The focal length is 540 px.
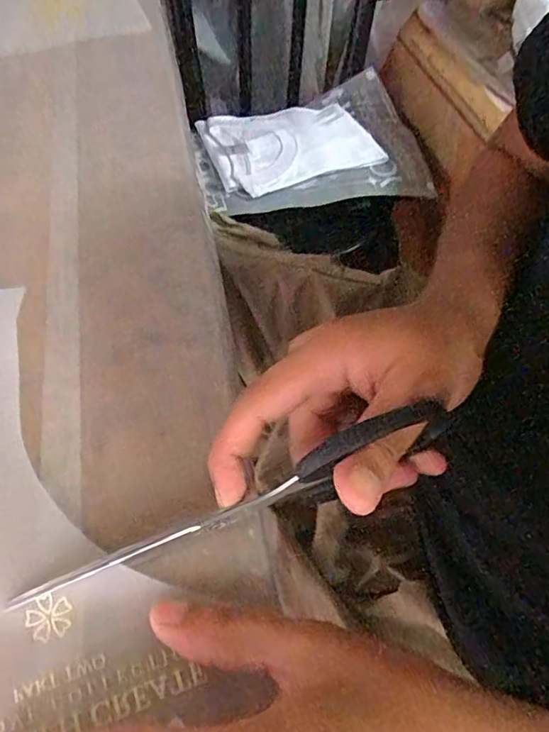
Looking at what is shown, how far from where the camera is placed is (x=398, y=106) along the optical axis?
0.951 metres

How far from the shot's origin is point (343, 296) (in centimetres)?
43.2

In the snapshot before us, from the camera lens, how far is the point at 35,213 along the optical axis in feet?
1.097

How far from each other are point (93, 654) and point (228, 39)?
99.2 centimetres

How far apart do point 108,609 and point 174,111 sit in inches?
13.54

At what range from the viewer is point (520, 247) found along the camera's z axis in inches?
16.15

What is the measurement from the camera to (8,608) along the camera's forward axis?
0.206m

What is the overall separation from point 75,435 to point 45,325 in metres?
0.068

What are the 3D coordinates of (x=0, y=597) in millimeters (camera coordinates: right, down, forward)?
(-105, 89, 208)

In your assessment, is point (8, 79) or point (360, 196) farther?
point (360, 196)

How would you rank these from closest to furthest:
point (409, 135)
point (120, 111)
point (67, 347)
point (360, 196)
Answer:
point (67, 347) → point (120, 111) → point (360, 196) → point (409, 135)

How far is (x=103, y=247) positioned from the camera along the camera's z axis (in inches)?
12.62

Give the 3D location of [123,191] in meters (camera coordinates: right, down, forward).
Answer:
(-0.097, -0.112, 0.350)

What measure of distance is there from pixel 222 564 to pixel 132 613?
0.039 m

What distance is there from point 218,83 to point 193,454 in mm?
915

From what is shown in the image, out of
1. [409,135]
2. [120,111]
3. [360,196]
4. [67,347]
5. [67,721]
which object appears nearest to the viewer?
[67,721]

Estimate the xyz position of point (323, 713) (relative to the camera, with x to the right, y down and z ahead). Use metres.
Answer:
(0.014, 0.103, 0.161)

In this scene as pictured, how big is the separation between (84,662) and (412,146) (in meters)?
0.922

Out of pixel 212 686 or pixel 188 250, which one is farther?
pixel 188 250

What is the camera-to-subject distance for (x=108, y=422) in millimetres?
257

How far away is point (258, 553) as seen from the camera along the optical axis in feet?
0.743

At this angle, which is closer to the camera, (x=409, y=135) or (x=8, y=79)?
(x=8, y=79)

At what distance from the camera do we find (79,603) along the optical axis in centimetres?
20.8
